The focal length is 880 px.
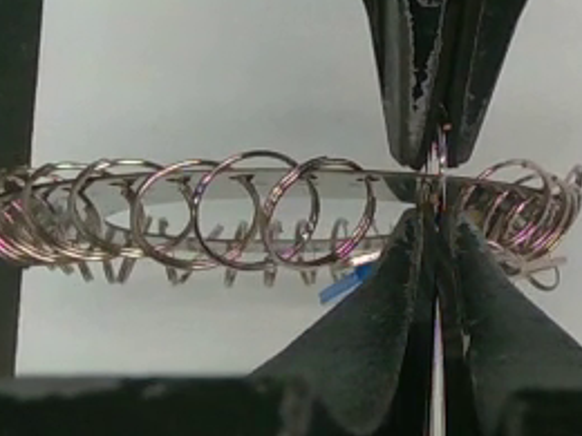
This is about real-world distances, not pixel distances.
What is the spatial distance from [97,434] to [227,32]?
13.69 inches

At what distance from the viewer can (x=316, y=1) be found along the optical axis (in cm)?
38.3

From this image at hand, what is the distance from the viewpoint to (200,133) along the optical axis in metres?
0.363

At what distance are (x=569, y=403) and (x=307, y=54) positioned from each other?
1.156ft

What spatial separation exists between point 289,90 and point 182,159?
54 millimetres

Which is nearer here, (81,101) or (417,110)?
(417,110)

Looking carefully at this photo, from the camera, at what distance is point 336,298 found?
0.361 metres

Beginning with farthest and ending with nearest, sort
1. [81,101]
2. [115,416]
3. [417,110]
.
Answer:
[81,101] > [417,110] > [115,416]

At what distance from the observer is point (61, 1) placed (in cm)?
36.2

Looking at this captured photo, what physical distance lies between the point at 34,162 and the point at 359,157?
4.98 inches

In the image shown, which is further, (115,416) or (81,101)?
(81,101)

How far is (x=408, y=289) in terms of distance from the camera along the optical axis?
10.5 cm

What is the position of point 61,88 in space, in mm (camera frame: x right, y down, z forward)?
(-88, -51, 356)

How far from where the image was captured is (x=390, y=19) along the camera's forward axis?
0.453 ft

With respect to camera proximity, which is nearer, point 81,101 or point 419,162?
point 419,162

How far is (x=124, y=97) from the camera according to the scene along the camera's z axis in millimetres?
360

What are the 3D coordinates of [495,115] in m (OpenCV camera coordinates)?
(0.093, -0.047, 0.390)

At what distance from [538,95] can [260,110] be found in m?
0.131

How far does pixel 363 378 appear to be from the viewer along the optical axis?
3.15 inches

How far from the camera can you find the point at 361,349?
88mm

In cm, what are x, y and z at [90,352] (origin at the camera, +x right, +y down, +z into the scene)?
(-7.1, 4.8, 34.1)

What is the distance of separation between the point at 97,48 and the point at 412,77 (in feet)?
0.803

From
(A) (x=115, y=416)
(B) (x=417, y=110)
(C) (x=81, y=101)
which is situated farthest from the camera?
(C) (x=81, y=101)
